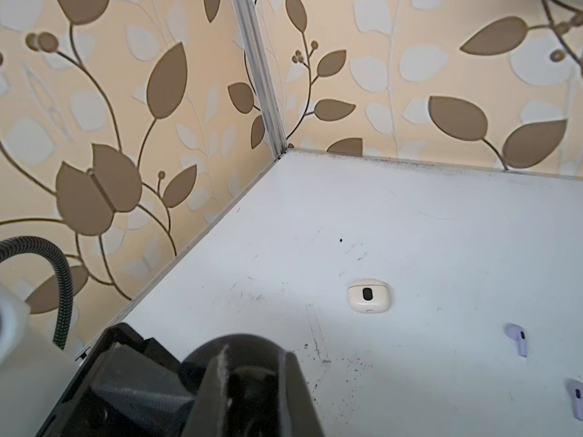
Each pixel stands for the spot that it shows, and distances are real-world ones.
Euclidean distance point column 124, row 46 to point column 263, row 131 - 42.1 centimeters
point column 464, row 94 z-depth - 60.0 centimeters
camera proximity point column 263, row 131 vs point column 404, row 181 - point column 404, row 181
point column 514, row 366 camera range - 38.6 centimeters
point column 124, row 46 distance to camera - 50.5 centimeters
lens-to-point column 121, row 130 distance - 53.2 centimeters
